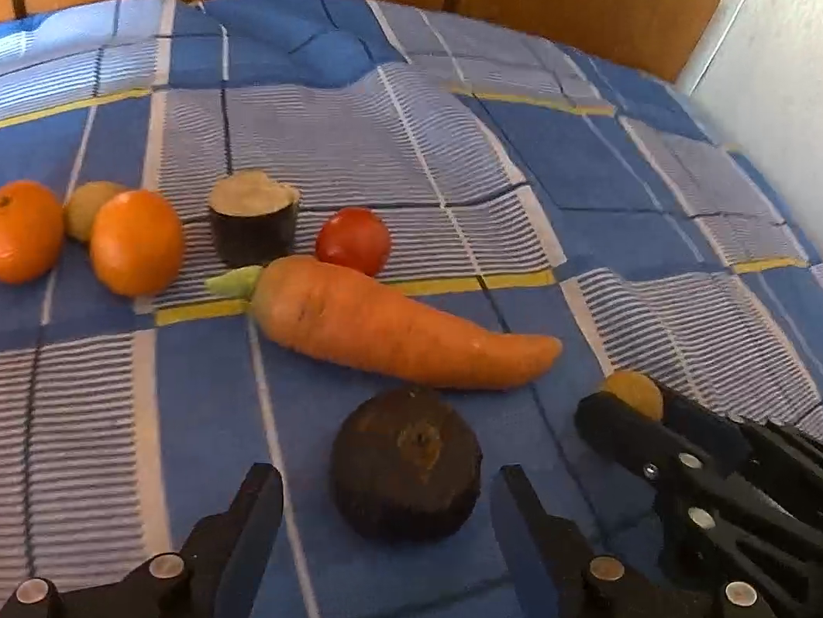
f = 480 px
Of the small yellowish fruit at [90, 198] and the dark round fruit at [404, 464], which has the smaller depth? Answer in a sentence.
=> The dark round fruit is nearer.
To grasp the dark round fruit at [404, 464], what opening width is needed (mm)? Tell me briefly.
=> About 40 mm.
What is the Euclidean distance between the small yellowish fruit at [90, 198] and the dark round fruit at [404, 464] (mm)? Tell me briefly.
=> roughly 148 mm
